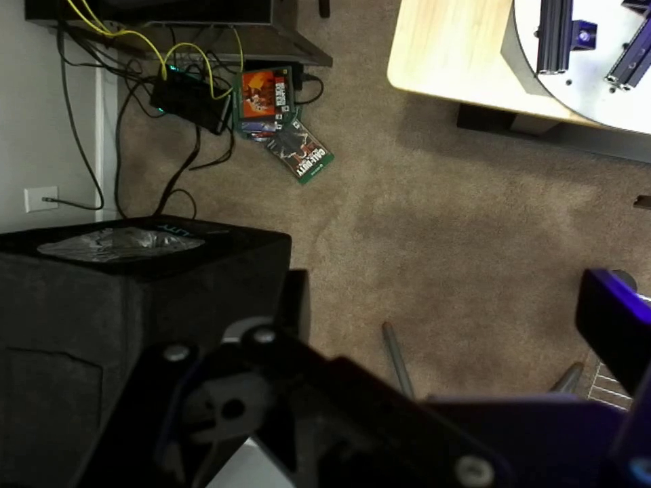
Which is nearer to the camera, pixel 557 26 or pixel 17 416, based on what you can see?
pixel 557 26

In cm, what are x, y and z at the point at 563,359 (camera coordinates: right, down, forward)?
(71.9, 34.9, 146.0)

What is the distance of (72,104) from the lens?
1516 mm

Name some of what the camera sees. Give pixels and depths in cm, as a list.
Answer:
- carpet (446, 211): 150.1 cm

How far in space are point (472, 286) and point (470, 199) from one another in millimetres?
267

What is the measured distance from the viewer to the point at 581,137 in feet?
4.277

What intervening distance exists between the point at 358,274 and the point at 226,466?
739mm

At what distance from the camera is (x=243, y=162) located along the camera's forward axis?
1674 mm

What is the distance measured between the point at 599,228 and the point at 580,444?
1.501 meters

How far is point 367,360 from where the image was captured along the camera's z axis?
163.3 cm

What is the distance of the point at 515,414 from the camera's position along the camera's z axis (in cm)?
9.1

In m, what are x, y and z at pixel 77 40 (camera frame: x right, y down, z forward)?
(-0.688, -0.568, 1.431)

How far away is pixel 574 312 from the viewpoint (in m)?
1.435

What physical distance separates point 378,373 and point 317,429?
159.0 centimetres

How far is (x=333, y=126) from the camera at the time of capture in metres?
1.569

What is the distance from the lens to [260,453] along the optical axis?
5.428ft

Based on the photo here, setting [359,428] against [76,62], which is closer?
[359,428]

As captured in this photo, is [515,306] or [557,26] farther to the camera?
[515,306]
